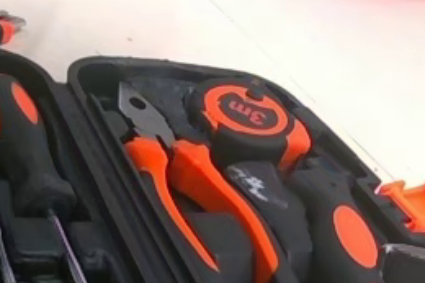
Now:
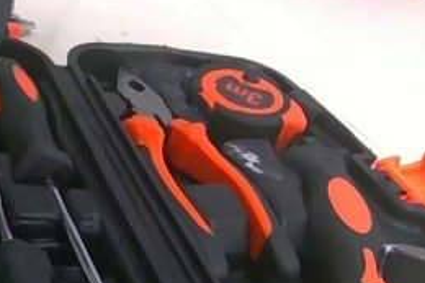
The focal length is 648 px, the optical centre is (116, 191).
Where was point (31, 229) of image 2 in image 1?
[34, 267]
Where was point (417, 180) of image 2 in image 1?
[422, 207]
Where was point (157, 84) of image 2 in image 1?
[159, 101]
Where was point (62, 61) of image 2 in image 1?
[62, 78]
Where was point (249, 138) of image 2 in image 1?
[253, 161]
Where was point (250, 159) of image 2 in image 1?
[255, 185]
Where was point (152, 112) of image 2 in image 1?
[155, 132]
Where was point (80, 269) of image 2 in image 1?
out of view
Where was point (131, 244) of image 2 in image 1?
out of view
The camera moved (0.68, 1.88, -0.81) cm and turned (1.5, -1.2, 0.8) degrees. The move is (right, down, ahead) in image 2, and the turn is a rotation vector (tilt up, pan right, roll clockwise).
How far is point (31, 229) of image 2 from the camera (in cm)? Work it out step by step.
Match in image 1: (34, 267)
Lens distortion: small
Without the rotation = (34, 267) rotated by (-1.5, 1.2, -0.8) degrees = (49, 285)
Disparity in y = 285 - 229 = 56 px
Pixels from centre = 285 - 191 = 94 px
Depth = (focal length · move down - pixels from centre · move ahead) / disparity = (648 · 1.88 - 94 · (-0.81)) / 56 = (1218.24 - (-76.14)) / 56 = 1294.38 / 56 = 23.1 cm
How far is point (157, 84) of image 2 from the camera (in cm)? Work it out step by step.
Match in image 1: (159, 101)
Lens distortion: small
Without the rotation = (159, 101) rotated by (-1.5, 1.2, -0.8) degrees = (171, 117)
Disparity in y = 117 - 84 = 33 px
Pixels from centre = 117 - 191 = -74 px
Depth = (focal length · move down - pixels from centre · move ahead) / disparity = (648 · 1.88 - (-74) · (-0.81)) / 33 = (1218.24 - 59.94) / 33 = 1158.3 / 33 = 35.1 cm
